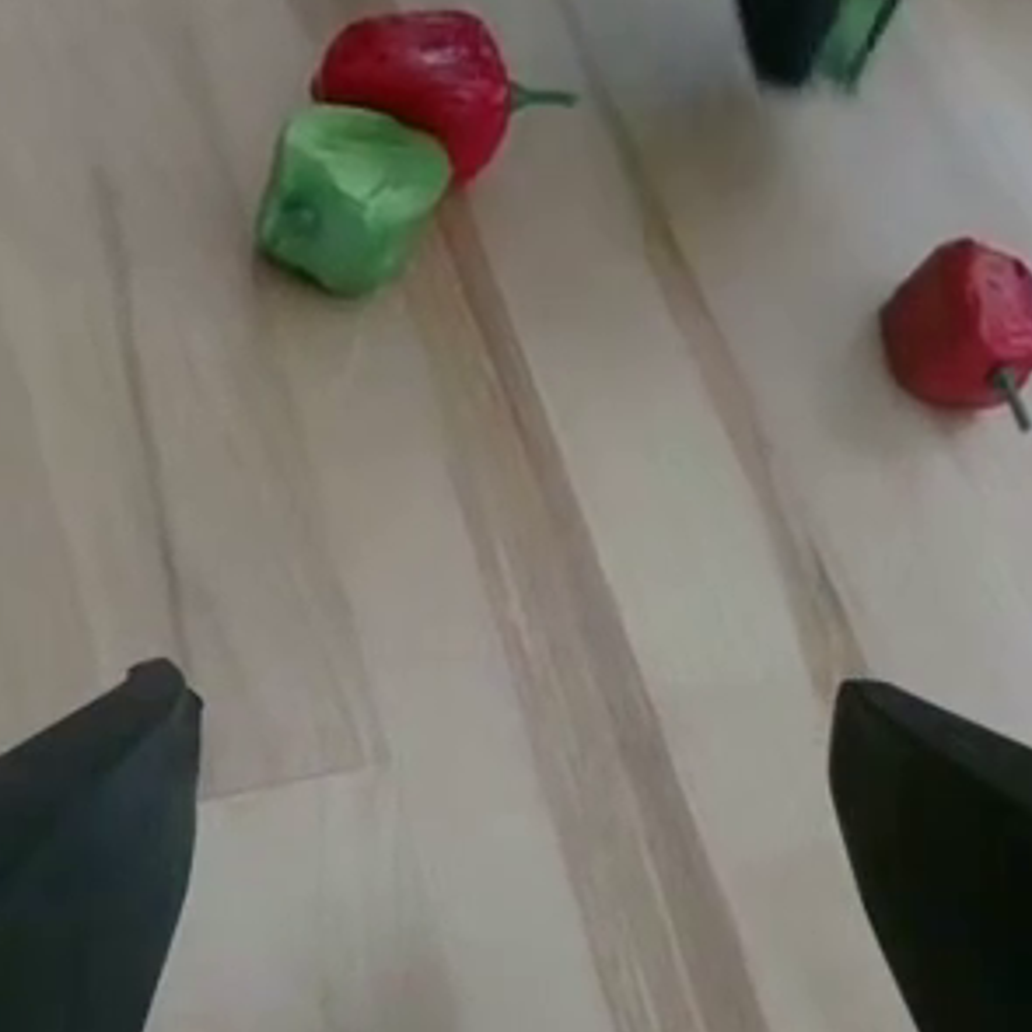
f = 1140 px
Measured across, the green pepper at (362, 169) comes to 3 centimeters.
